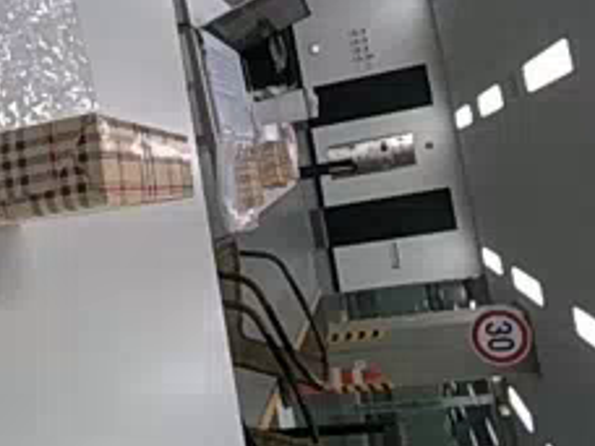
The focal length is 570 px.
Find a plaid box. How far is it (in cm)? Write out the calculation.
Location: (84, 163)
Edge pixels: (17, 131), (30, 219)
Span in the image = sqrt((30 - 17)**2 + (219 - 131)**2) = 89 px
Physical span ~ 3.2 cm
Distance from the camera = focal length * physical span / span in the image = 570 * 3.2 / 89 = 20.5 cm
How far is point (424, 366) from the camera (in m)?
7.604
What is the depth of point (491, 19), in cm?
657.6
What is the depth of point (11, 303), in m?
0.310
